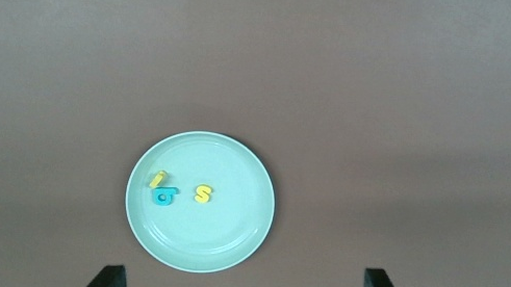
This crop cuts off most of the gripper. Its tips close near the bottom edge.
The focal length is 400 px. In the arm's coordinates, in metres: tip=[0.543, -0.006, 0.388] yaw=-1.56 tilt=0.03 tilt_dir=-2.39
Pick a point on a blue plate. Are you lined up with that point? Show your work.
Blue plate: pixel (195, 237)
Where the gripper would land: (258, 135)
Offset right in the image ≈ -0.093 m
Offset up in the image ≈ -0.145 m
Image right, in the arm's axes = (cos(yaw), sin(yaw)) = (cos(-1.56), sin(-1.56)) = (0.011, -1.000)
Image up, in the arm's axes = (-sin(yaw), cos(yaw)) = (1.000, 0.011)
Move = offset right × image right + offset up × image up = -0.093 × (0.011, -1.000) + (-0.145) × (1.000, 0.011) = (-0.146, 0.091) m
Goal = tip + move = (0.543, -0.006) + (-0.146, 0.091) = (0.397, 0.085) m
Length of the move = √((-0.146)² + 0.091²) = 0.172 m
Lined up (within 0.02 m)? 0.172 ≥ 0.02, so no
